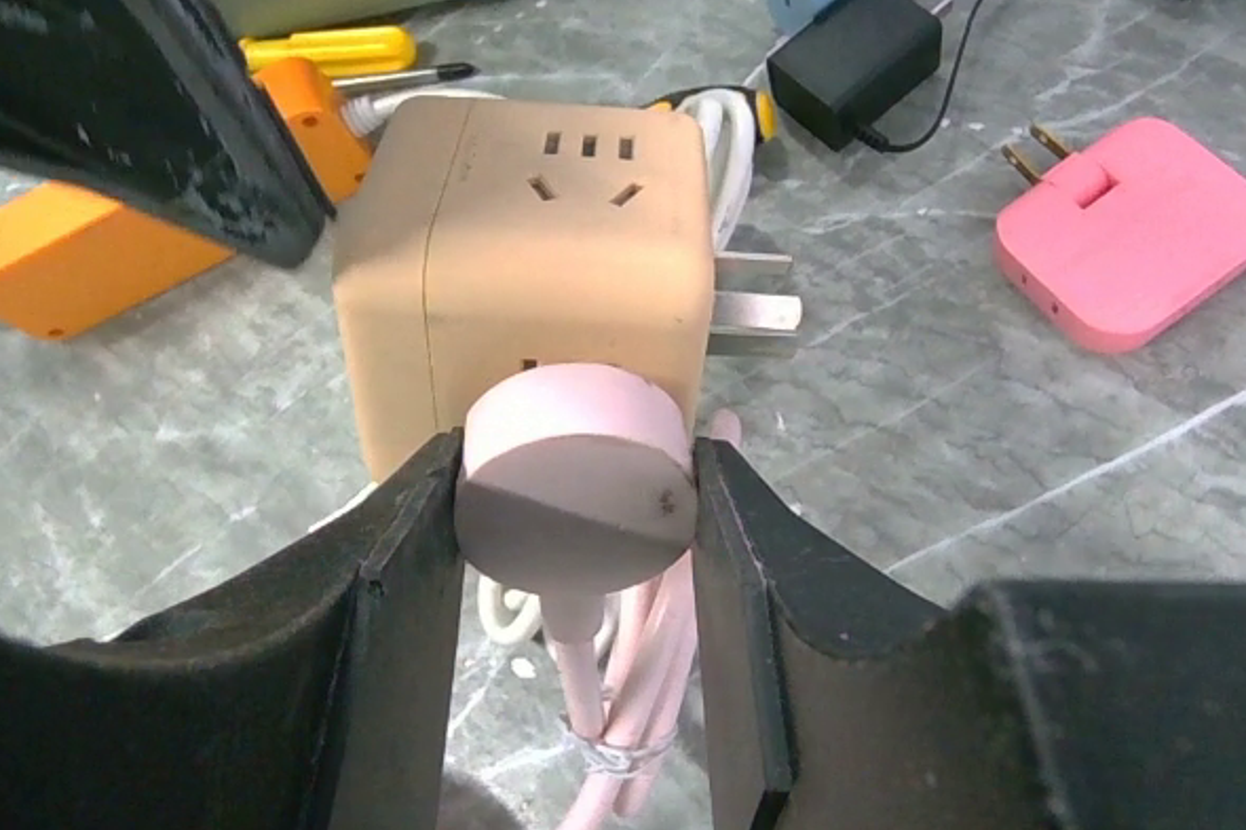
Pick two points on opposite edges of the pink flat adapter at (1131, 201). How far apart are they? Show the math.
Physical size ≈ 6.8 cm
Endpoints: (1031, 302), (1193, 139)
Apparent size = sqrt((1193 - 1031)^2 + (302 - 139)^2) = 230 px
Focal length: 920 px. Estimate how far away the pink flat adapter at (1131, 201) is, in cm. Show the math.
Distance from the camera = focal length * physical size / apparent size = 920 * 6.8 / 230 = 27.2 cm
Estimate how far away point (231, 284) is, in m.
0.370
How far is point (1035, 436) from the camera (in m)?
0.267
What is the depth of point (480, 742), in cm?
27.4
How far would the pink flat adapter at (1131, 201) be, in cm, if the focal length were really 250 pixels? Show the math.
Distance from the camera = focal length * physical size / apparent size = 250 * 6.8 / 230 = 7.4 cm
